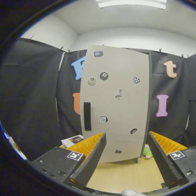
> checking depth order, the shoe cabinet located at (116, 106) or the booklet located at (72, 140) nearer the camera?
shoe cabinet
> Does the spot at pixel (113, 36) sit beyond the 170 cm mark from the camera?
Nope.
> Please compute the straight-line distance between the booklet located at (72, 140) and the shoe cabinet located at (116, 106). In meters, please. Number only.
0.662
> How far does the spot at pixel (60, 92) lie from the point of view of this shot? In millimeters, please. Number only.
1177
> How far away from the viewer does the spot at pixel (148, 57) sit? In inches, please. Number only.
15.9
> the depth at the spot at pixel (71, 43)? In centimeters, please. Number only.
132.6
